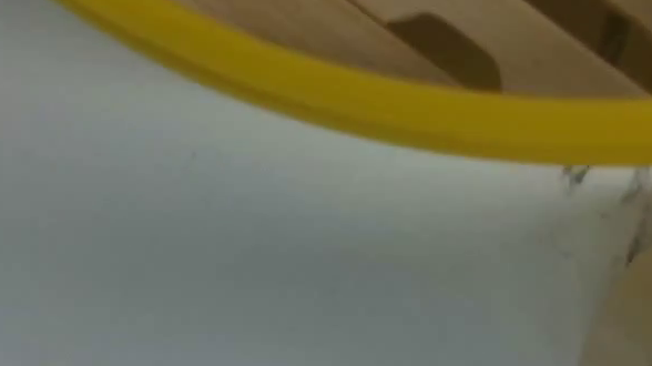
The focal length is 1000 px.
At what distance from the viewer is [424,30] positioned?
5.70 inches

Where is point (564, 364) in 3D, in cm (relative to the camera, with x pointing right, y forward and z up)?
(4.1, 17.0, -3.1)

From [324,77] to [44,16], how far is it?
0.310 feet

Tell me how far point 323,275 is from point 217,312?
21 mm

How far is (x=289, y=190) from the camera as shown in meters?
0.179

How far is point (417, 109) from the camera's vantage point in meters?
0.107

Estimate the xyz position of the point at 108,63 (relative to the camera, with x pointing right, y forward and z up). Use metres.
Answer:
(-0.039, 0.185, 0.021)

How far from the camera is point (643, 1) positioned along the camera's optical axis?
0.452 ft

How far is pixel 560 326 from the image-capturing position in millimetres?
170

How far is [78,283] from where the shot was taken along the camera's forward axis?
0.189m

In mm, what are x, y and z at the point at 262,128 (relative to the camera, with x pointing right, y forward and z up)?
(-11, 179, 10)

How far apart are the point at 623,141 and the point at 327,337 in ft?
0.290

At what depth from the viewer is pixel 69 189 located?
18.8 centimetres

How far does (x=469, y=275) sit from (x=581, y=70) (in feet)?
0.155

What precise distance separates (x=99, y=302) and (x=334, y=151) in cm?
5.2

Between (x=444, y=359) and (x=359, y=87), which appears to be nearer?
(x=359, y=87)

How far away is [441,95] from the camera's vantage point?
107 millimetres

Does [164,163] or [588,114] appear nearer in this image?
[588,114]

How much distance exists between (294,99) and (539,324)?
0.080 m

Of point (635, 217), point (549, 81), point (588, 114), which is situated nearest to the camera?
point (588, 114)

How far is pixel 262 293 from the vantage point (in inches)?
7.14

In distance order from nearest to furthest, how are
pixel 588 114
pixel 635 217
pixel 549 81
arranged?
pixel 588 114
pixel 549 81
pixel 635 217

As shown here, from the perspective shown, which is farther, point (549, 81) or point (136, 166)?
point (136, 166)
